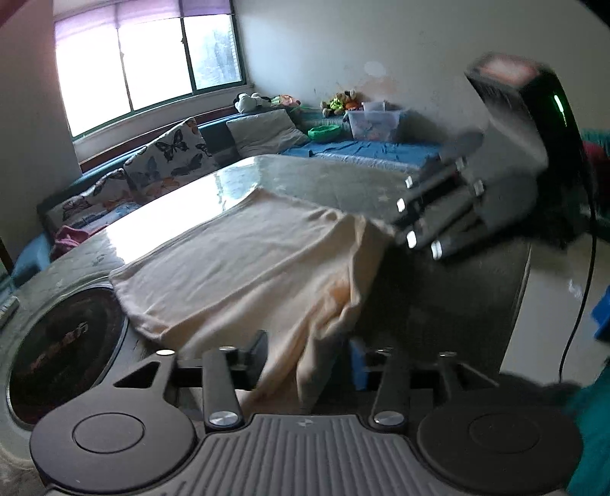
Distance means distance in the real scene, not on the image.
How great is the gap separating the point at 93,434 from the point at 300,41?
2.88 meters

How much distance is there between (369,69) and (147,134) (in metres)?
1.85

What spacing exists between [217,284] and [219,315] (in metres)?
0.06

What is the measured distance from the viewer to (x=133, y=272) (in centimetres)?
32.0

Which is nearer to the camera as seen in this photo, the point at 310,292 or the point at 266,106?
the point at 310,292

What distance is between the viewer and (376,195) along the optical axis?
412mm

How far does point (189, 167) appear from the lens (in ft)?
5.67

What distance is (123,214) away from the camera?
1.34m

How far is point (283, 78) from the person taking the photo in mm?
2367

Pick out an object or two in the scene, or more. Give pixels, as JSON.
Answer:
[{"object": "window", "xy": [148, 65]}]

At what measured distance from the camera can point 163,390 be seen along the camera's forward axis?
69mm

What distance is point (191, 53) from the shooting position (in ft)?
6.92

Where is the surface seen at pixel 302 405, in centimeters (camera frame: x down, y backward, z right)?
(7.9, -15.1, -0.2)

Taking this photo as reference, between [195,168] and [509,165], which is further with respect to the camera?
[195,168]

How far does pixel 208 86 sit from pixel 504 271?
125.14 inches

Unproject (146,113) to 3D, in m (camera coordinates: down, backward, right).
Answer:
(-1.405, -1.983, -1.445)

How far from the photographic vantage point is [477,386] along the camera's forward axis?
0.07 m

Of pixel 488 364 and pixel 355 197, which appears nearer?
pixel 488 364
